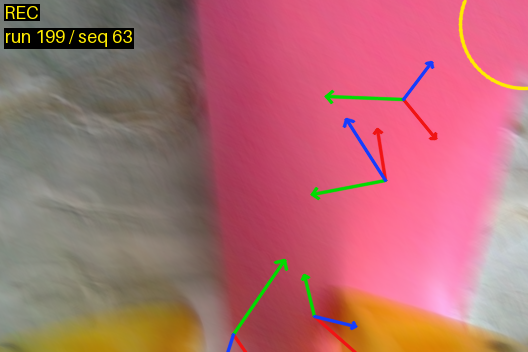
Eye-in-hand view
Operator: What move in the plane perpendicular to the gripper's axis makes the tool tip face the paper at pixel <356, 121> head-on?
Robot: In the plane perpendicular to the gripper's axis, the tool must move to align with the paper at pixel <356, 121> by 22 millimetres to the right and 48 millimetres up.
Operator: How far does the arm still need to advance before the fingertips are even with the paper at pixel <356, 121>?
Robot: The forward distance from the fingertips along the gripper's axis to the paper at pixel <356, 121> is 9 millimetres.
